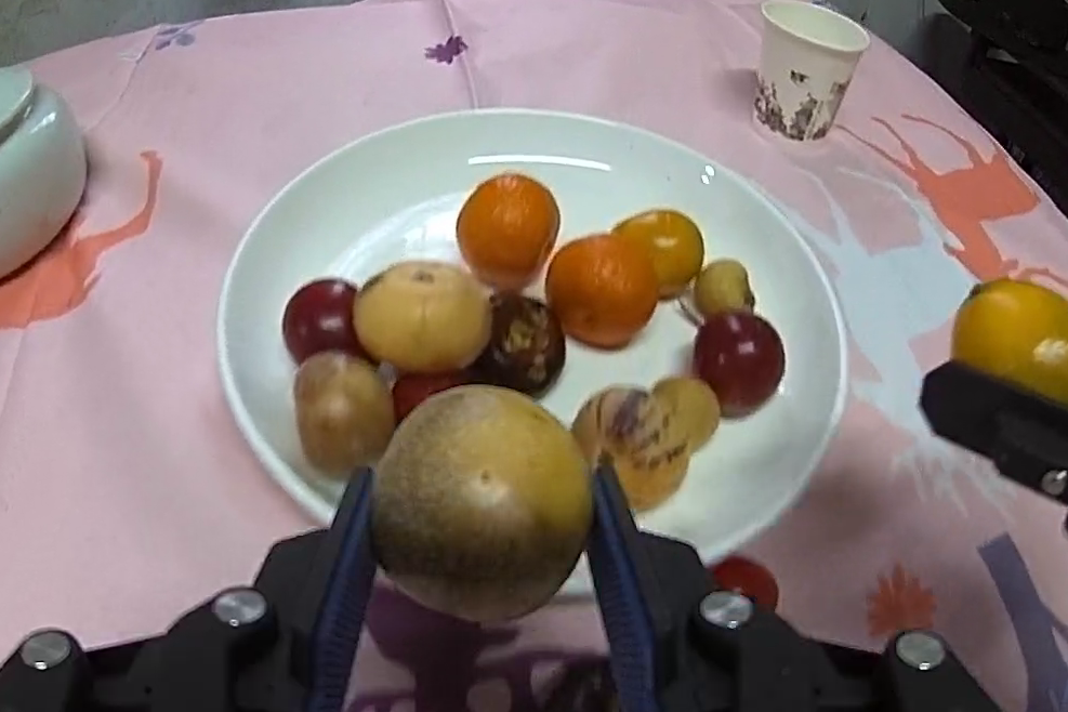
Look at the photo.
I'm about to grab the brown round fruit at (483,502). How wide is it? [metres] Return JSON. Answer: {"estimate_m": 0.036}
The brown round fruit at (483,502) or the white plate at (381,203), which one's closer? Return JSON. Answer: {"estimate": "brown round fruit"}
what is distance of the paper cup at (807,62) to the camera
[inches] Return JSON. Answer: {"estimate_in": 13.5}
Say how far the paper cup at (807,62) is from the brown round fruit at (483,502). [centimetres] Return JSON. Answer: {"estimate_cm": 35.9}
